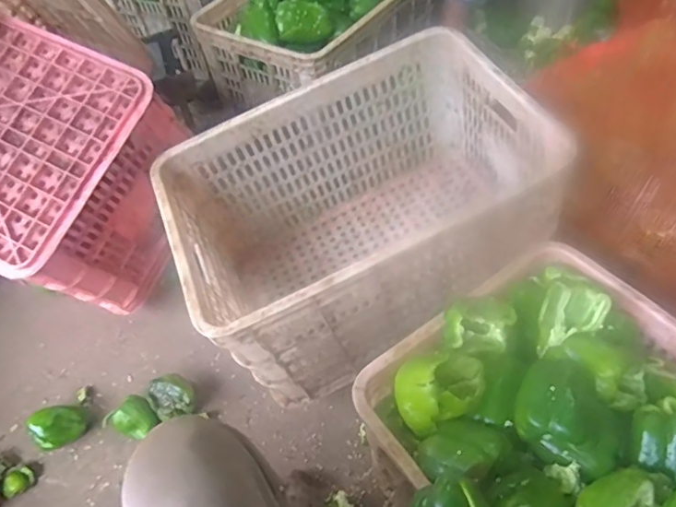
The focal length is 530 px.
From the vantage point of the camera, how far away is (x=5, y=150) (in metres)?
0.853

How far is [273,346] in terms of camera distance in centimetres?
70.6

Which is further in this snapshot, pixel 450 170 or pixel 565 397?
pixel 450 170

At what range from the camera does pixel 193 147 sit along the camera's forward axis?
86.7cm

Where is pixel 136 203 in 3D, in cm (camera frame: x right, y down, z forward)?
(-34.8, -8.7, 94.5)

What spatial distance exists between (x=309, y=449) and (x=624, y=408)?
51.5cm

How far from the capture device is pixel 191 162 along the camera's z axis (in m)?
0.882

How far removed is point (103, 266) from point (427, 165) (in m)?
0.659

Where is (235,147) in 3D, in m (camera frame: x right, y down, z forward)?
(-0.169, -0.176, 0.901)

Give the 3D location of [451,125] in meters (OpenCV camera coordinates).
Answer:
(0.225, -0.252, 1.045)

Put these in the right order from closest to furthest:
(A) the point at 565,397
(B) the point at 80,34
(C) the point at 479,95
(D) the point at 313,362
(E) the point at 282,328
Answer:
(A) the point at 565,397 < (E) the point at 282,328 < (D) the point at 313,362 < (C) the point at 479,95 < (B) the point at 80,34

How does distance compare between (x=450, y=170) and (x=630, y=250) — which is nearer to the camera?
(x=630, y=250)

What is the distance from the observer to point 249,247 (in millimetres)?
1092

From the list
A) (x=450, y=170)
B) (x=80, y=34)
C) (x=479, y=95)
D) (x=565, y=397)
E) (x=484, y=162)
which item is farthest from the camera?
(x=80, y=34)

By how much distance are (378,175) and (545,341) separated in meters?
0.559

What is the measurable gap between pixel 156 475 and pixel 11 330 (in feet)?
3.158

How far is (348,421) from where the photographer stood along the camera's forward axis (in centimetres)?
90.9

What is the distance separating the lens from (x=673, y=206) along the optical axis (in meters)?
0.812

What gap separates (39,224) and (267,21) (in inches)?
27.44

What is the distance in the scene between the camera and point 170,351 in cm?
105.2

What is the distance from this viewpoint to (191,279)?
0.701 m

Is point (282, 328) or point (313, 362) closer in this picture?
point (282, 328)

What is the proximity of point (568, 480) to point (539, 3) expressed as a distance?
1.617 meters
